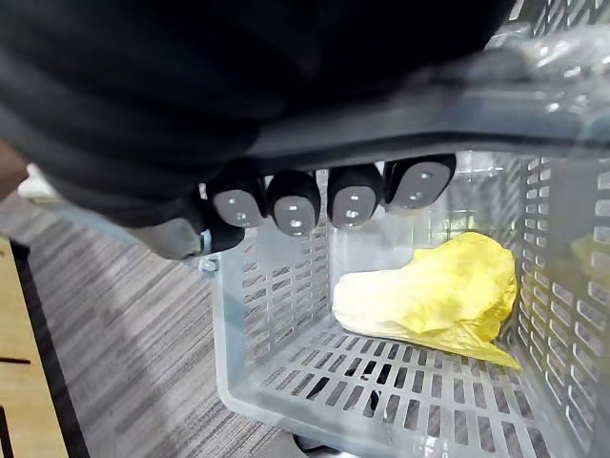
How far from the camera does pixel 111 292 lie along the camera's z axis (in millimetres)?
971

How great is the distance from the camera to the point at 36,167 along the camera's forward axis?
60 millimetres

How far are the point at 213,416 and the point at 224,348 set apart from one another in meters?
0.69

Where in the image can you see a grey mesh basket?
(287, 316)

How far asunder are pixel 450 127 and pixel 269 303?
23.8 centimetres

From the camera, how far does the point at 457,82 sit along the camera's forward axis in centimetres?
5.8

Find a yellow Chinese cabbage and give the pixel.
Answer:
(429, 297)

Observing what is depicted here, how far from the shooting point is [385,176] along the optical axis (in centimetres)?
8.8

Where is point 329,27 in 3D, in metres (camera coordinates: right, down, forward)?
(0.006, -0.037, 0.050)

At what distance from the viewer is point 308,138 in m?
0.07

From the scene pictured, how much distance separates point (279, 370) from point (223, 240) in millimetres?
187

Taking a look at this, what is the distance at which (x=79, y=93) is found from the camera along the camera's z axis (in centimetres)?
4.5

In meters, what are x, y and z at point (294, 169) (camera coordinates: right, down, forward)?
(-0.001, -0.020, 0.080)

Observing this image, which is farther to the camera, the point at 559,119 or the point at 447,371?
the point at 447,371

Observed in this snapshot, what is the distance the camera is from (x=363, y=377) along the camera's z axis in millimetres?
243

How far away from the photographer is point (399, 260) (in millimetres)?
342

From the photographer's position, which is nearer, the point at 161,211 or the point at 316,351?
the point at 161,211

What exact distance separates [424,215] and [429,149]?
0.29 meters

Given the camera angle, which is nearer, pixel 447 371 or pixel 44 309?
pixel 447 371
